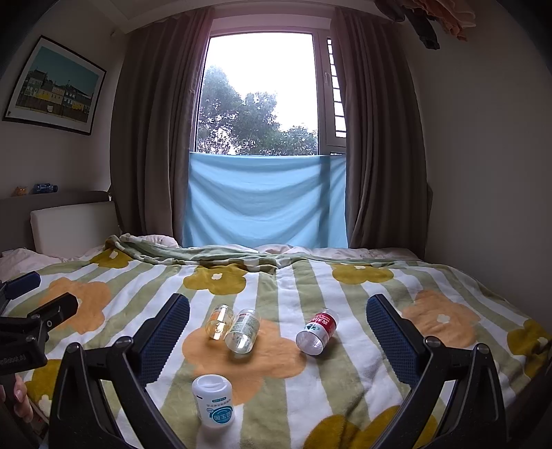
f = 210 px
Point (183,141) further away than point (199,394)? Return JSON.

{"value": true}

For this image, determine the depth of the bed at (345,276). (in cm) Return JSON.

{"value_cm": 73.3}

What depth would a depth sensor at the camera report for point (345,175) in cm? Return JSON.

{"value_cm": 126.0}

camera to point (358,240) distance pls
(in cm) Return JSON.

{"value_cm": 127.2}

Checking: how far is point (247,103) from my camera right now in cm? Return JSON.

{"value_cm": 125.4}

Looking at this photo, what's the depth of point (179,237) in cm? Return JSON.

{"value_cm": 127.1}

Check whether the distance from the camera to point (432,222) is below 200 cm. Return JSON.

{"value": true}

